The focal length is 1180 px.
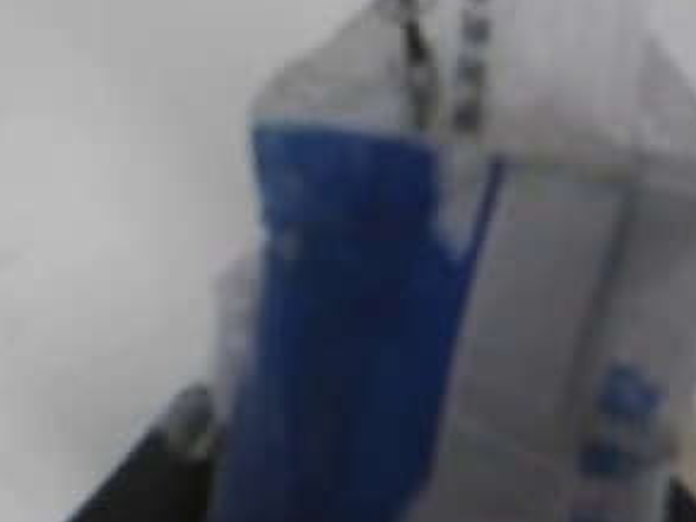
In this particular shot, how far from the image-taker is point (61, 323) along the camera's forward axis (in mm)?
275

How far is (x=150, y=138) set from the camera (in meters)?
0.282

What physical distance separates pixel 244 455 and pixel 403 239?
0.063 ft

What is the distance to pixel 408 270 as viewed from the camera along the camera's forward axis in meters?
0.072

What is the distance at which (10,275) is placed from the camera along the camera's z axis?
0.899 ft

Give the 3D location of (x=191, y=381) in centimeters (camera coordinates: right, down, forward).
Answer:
(-3.6, 2.8, 27.9)

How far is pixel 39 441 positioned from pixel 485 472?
21.3 centimetres

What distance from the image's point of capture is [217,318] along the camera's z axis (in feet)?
0.896

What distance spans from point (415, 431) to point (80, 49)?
0.225 metres

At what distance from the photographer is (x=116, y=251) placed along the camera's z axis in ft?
0.915

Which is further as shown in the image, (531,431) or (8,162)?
(8,162)

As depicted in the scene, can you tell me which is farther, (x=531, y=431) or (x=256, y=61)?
(x=256, y=61)

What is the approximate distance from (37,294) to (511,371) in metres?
0.216

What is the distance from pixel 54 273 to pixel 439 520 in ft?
0.699

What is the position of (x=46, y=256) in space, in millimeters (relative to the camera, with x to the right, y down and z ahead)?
(-70, -1, 276)

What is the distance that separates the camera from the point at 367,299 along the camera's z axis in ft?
0.237

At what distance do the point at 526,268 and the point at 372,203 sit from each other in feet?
0.035

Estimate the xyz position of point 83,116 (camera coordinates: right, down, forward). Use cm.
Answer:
(-6.3, -3.4, 27.9)

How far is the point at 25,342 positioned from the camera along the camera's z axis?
0.898ft

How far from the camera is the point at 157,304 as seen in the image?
279 millimetres
